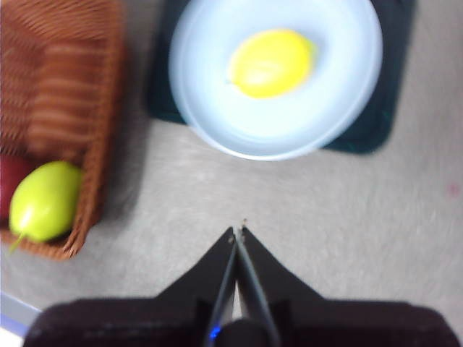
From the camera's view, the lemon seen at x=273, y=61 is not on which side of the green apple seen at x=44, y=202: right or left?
Left.
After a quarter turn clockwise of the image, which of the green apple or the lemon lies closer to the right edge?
The lemon.
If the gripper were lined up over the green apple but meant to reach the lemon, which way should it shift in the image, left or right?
Right.
